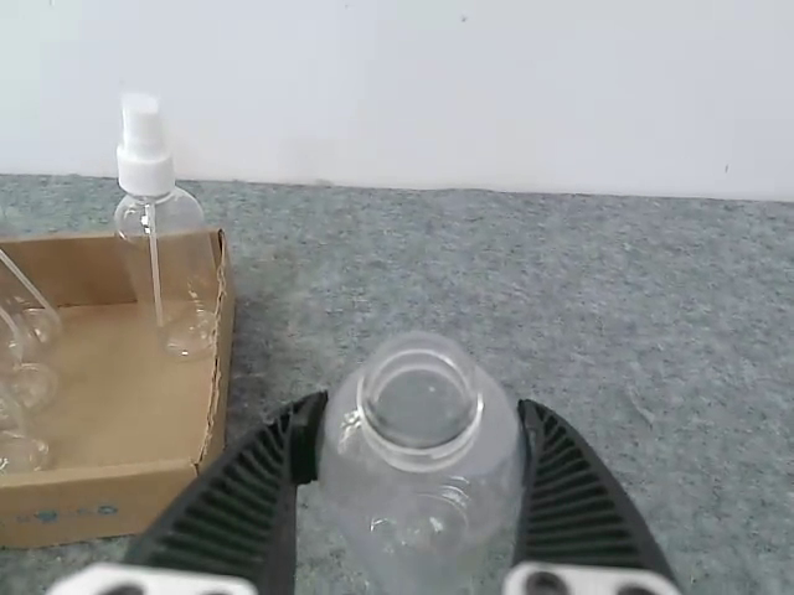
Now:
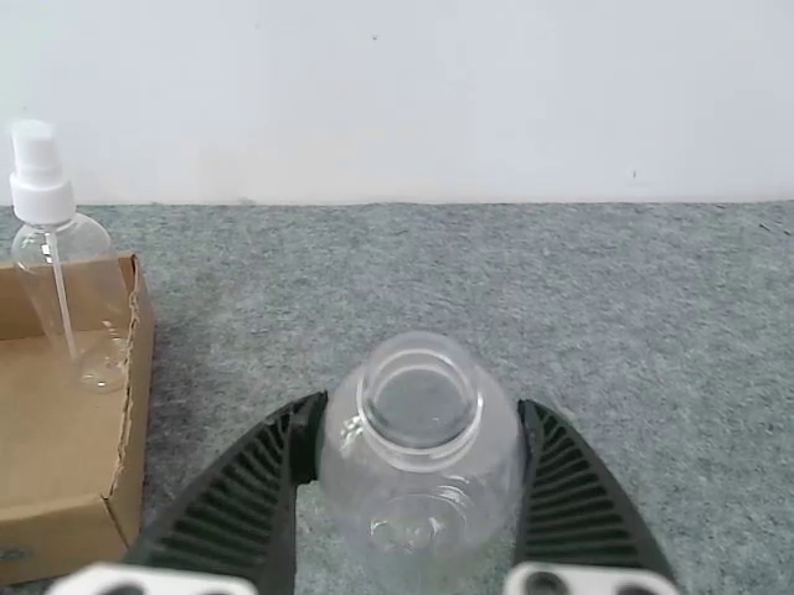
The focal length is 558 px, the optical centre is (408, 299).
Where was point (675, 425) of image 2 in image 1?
[763, 437]
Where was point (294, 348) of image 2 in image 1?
[368, 330]
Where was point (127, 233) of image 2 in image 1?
[209, 208]
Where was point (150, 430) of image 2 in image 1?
[230, 401]
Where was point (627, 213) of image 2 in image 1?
[715, 210]
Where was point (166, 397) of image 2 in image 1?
[245, 370]
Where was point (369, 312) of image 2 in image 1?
[443, 299]
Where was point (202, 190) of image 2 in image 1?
[282, 169]
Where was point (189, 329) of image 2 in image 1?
[267, 304]
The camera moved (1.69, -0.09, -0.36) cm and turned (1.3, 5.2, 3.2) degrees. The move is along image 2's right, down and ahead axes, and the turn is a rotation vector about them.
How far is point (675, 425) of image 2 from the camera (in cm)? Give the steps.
In image 1: (763, 437)
Lens distortion: small
With the camera's turn undone = (763, 437) rotated by (-1.3, -5.2, -3.2) degrees = (704, 425)
Parallax in x = 704 − 675 = 29 px
Pixels from centre = 704 − 408 = 296 px
Depth = (focal length × move right − pixels from centre × move ahead) / parallax = (558 × 1.69 − 296 × (-0.36)) / 29 = (943.02 − (-106.56)) / 29 = 1049.58 / 29 = 36.2 cm
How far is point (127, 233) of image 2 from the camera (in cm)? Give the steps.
In image 1: (209, 208)
Lens distortion: small
With the camera's turn undone = (209, 208) rotated by (-1.3, -5.2, -3.2) degrees = (146, 231)
Parallax in x = 146 − 127 = 19 px
Pixels from centre = 146 − 408 = -262 px
Depth = (focal length × move right − pixels from centre × move ahead) / parallax = (558 × 1.69 − (-262) × (-0.36)) / 19 = (943.02 − 94.32) / 19 = 848.7 / 19 = 44.7 cm
